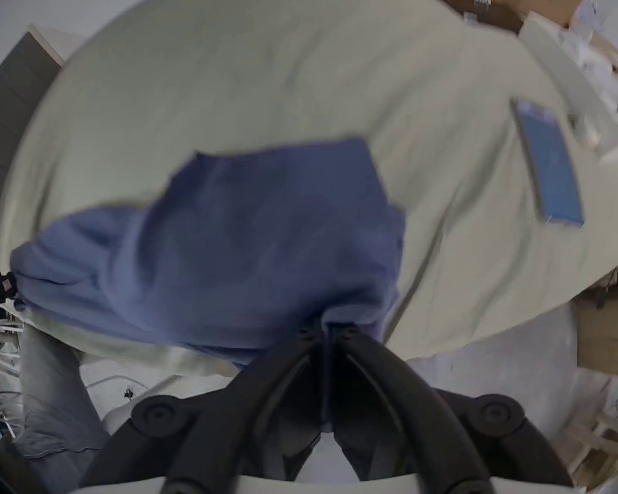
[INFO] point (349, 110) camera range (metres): 0.195
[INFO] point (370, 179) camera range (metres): 0.177
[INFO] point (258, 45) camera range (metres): 0.230
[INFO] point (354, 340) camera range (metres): 0.086
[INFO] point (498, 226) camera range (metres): 0.158
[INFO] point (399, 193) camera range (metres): 0.175
